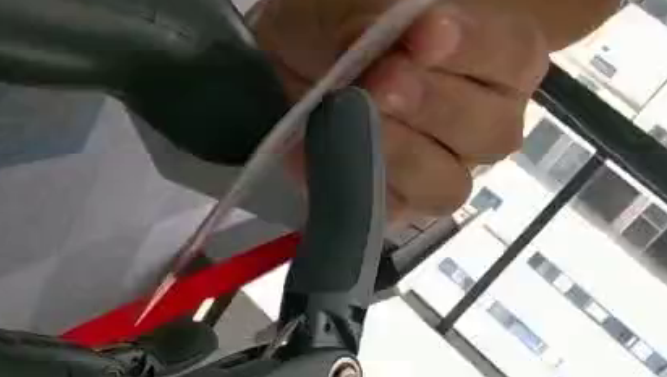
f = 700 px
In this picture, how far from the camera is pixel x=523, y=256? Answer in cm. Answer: Approx. 339.7 cm.
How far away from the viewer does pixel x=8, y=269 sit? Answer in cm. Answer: Approx. 223.2 cm.
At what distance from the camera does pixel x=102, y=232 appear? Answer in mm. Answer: Approx. 2580 mm.
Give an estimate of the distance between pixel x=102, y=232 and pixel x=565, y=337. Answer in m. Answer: Approx. 2.163 m.
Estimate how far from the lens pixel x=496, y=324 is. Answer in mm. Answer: Approx. 3497 mm.
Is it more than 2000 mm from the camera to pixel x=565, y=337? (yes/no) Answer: Yes.
